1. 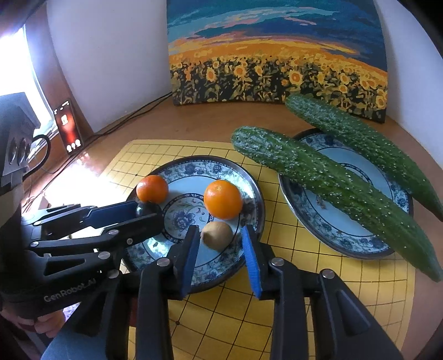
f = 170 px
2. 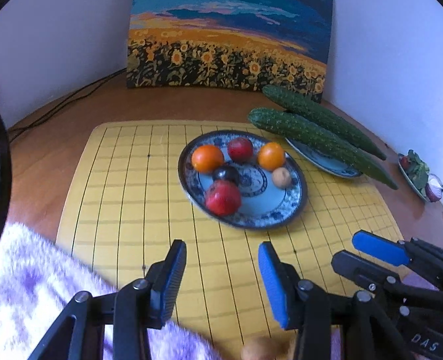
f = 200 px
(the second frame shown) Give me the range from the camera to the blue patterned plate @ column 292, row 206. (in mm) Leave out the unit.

208

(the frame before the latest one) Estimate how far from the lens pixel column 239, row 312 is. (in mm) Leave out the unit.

103

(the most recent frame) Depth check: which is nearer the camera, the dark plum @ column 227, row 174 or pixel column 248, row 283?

pixel column 248, row 283

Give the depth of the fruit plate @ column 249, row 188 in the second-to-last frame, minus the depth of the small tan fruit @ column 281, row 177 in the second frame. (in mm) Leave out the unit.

-56

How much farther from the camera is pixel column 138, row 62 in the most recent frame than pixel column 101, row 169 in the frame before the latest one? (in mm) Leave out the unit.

71

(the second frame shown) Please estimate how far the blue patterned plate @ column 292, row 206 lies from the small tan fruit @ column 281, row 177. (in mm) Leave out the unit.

34

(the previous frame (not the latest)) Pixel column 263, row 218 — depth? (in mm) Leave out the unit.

132

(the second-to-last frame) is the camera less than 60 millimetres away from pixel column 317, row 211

no

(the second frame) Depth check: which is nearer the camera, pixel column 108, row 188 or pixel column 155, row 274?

pixel column 155, row 274

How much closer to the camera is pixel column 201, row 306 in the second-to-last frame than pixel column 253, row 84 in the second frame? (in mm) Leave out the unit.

313

